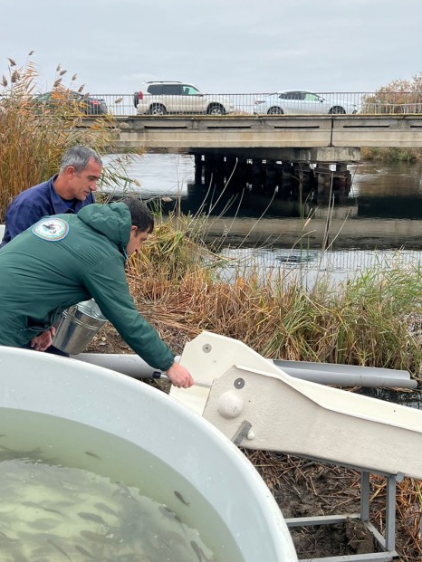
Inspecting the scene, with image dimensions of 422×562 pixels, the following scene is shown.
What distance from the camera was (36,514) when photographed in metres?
1.78

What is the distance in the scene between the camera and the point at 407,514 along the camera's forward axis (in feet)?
11.6

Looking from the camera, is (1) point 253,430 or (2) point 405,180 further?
(2) point 405,180

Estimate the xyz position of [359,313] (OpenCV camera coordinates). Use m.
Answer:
(1.36, 0.29, 5.83)

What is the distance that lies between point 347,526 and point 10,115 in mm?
6439

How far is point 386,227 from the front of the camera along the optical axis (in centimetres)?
1744

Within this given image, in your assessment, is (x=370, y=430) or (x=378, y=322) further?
(x=378, y=322)

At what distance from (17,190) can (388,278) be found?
14.3 ft

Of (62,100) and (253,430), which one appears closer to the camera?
(253,430)

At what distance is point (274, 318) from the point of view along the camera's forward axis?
5547mm

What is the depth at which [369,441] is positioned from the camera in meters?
2.36

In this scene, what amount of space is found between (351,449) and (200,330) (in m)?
3.02

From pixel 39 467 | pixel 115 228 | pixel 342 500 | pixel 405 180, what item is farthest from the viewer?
pixel 405 180

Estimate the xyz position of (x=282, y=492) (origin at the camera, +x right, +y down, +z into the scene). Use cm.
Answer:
(39, 114, 352)

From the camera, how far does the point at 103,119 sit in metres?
8.37

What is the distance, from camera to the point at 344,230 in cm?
1732

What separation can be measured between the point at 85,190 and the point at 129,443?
2.32 m

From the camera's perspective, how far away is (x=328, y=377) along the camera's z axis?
346cm

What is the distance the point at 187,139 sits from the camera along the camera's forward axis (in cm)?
2194

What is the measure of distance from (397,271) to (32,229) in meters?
4.72

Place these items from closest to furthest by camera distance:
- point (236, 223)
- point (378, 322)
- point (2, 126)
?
point (378, 322) < point (2, 126) < point (236, 223)

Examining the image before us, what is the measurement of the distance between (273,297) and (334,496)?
2.53 meters

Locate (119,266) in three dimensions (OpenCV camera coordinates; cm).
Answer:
(-39, -6, 276)
